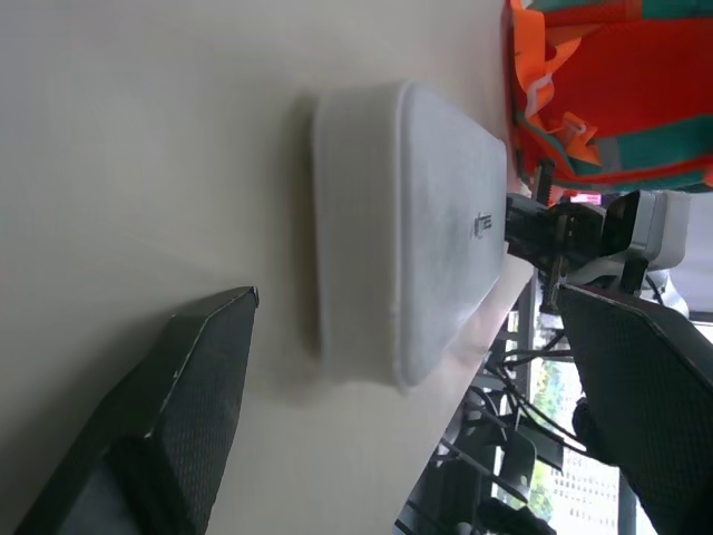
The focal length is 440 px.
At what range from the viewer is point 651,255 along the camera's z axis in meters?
0.25

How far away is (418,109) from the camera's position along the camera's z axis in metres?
0.10

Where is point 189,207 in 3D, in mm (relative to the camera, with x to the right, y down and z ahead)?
(-33, -12, 86)

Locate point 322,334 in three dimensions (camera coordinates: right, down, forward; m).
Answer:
(-0.009, 0.018, 0.123)

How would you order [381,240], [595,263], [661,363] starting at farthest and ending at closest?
[595,263] → [381,240] → [661,363]

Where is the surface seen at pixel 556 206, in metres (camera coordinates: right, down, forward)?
(0.141, -0.044, 0.308)

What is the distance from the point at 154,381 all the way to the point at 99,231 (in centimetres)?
2.9

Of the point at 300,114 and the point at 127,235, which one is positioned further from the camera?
the point at 300,114

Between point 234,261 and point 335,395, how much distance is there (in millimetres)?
60

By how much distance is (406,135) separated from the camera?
3.82 inches

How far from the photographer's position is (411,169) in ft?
0.32

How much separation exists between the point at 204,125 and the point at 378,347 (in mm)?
63

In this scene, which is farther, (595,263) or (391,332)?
(595,263)

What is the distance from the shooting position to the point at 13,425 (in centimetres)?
6.4

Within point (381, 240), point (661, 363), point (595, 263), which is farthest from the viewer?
point (595, 263)

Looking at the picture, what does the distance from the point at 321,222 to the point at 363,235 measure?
13mm

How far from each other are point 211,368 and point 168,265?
2.5cm

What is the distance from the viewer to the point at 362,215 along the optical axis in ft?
0.33

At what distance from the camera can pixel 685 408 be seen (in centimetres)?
6.1

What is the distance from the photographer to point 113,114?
0.07 metres

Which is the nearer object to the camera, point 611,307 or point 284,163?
point 611,307

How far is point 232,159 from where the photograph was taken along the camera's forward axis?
9.4 cm
